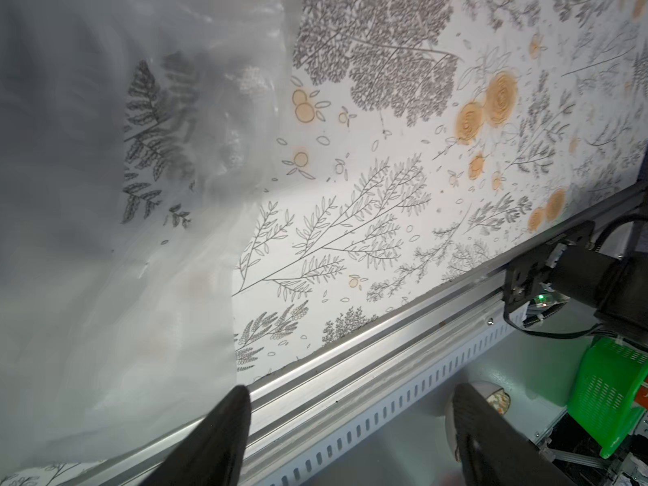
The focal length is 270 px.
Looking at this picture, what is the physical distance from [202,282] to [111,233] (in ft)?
0.15

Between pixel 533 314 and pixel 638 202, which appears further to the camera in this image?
pixel 638 202

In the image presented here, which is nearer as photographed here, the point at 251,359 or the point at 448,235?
the point at 251,359

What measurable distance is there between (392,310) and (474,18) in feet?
0.72

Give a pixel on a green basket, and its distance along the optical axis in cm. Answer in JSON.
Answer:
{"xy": [603, 399], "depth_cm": 53.2}

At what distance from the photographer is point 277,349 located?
0.20m

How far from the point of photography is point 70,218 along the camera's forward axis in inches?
5.05

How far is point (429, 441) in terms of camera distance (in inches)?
13.93

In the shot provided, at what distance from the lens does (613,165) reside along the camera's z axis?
1.167 ft

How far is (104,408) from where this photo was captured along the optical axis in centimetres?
16.0

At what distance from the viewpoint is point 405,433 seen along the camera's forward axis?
31.9cm

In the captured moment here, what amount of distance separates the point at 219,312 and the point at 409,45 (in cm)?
19.6

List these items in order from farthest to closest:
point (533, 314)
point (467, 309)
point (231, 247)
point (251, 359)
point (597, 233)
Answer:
point (597, 233) → point (533, 314) → point (467, 309) → point (251, 359) → point (231, 247)

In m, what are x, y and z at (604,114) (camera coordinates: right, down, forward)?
(0.343, -0.148, 0.302)

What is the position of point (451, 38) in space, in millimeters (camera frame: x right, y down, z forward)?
(89, -133, 181)

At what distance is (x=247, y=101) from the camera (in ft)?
0.47

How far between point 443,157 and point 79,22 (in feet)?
0.70

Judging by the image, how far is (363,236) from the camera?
20.1 cm
